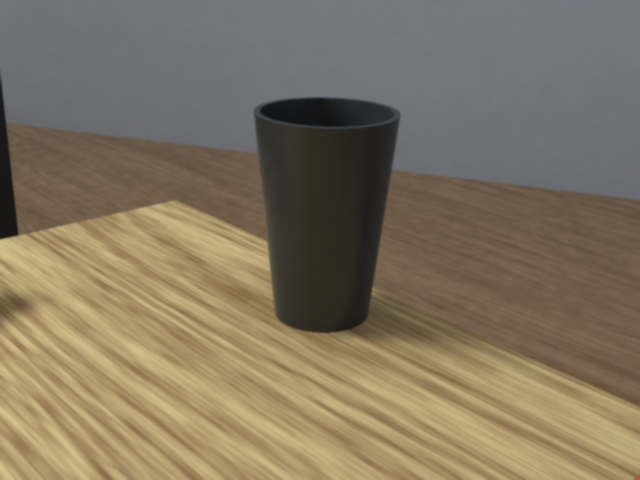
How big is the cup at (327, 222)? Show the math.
Physical size ≈ 12.5 cm
Opposite edges: (327, 97), (327, 332)
Size in the image = 332 - 97 = 235 px
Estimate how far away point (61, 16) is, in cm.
433.8
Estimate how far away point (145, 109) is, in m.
4.349
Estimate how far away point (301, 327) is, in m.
0.427
